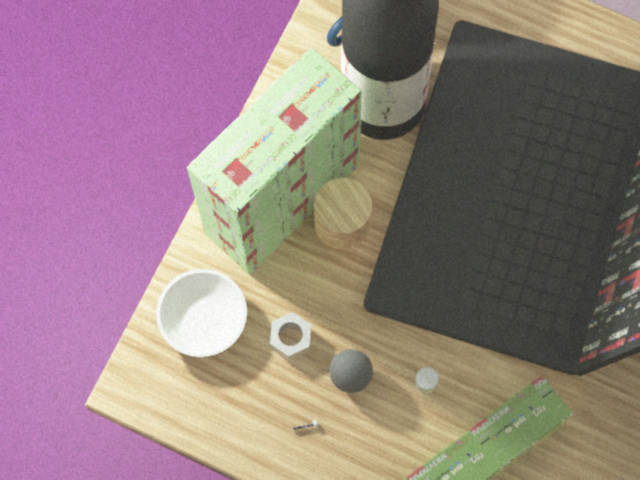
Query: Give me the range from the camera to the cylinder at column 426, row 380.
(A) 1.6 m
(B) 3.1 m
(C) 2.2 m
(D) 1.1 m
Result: (A)
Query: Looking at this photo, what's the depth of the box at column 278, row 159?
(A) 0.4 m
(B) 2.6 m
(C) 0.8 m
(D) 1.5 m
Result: (D)
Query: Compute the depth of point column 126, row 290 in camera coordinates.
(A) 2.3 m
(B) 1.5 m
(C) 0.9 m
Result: (A)
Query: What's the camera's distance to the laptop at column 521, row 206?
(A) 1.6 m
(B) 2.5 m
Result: (A)
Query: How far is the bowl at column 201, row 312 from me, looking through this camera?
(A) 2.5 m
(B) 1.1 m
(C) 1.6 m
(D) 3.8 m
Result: (C)
